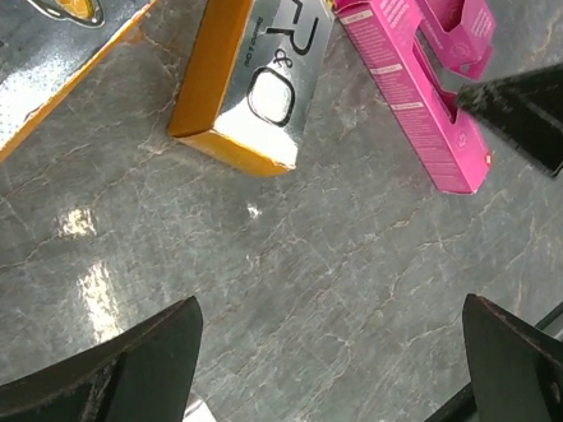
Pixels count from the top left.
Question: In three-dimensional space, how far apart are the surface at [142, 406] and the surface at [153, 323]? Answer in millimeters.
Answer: 22

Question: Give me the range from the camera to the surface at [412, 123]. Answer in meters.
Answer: 0.344

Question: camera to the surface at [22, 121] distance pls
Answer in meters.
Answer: 0.176

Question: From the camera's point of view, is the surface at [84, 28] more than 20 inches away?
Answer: no

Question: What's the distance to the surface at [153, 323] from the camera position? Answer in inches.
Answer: 4.8

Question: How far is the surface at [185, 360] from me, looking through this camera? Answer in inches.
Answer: 5.3

